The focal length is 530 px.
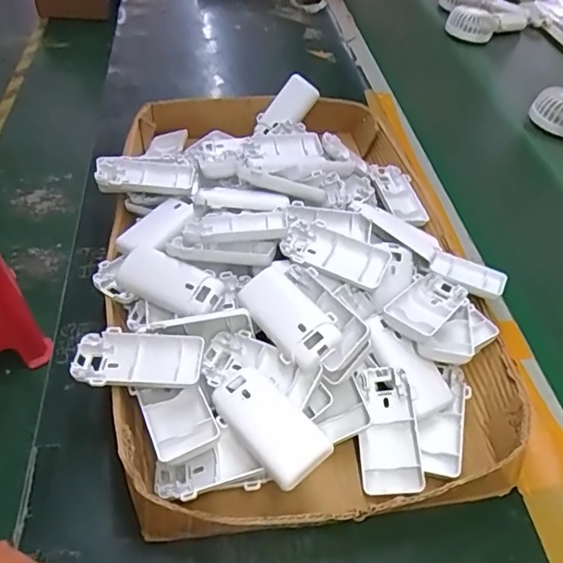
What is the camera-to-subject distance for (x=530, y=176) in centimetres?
84.8

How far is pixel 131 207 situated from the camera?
54.5 cm

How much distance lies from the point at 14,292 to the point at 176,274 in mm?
836

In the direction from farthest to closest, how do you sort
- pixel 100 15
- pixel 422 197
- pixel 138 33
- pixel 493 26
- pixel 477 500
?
pixel 100 15 > pixel 493 26 > pixel 138 33 > pixel 422 197 > pixel 477 500

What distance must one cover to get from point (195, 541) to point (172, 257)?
0.225 metres

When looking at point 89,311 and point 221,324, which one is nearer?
point 221,324

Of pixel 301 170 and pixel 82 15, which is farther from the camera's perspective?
pixel 82 15

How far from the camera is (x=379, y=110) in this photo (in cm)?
80.4

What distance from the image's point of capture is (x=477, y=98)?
3.926 feet

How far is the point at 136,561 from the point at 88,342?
15.9cm

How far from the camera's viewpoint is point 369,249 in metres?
0.488

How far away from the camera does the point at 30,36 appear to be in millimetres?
2086

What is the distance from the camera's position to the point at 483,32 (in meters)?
1.014

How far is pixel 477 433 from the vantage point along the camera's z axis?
44.5 centimetres

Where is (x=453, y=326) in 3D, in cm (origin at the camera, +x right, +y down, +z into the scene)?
(15.2, 4.0, 46.8)

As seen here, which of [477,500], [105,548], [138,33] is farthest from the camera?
[138,33]

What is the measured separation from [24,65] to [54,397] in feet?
6.534

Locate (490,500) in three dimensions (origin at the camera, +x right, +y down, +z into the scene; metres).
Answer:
(0.159, 0.167, 0.404)

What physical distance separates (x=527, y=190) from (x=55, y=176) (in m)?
1.349

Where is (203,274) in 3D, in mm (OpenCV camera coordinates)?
(-67, -6, 456)

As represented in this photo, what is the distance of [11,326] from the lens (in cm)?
115.6

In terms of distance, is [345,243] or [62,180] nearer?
[345,243]

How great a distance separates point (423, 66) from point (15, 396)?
3.733 feet
